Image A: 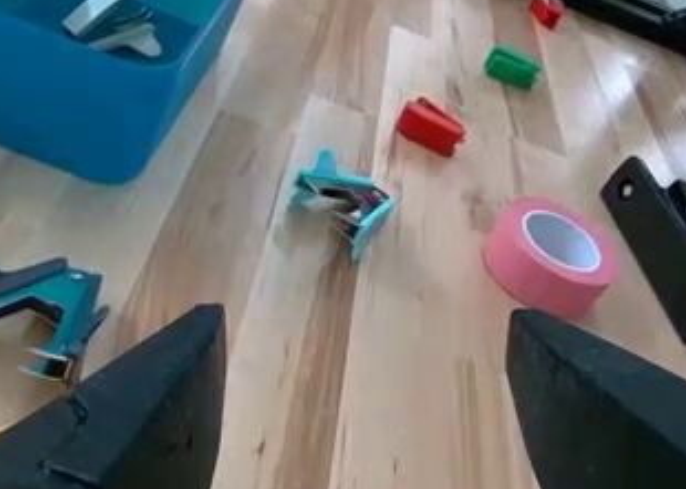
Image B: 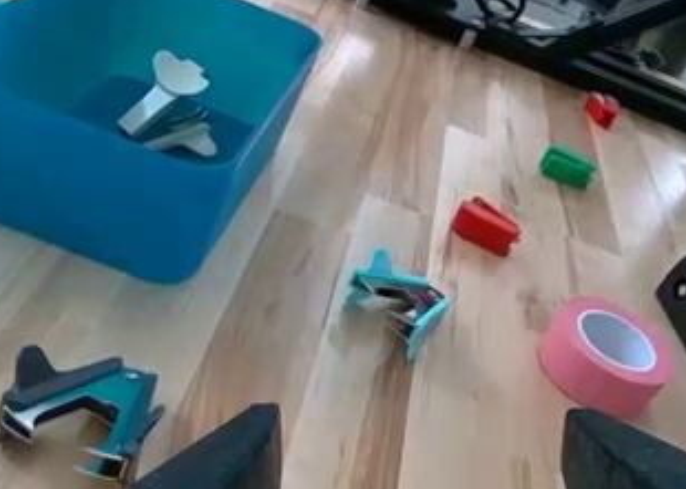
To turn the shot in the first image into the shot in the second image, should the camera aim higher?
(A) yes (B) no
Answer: A
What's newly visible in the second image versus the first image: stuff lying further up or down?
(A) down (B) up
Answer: B
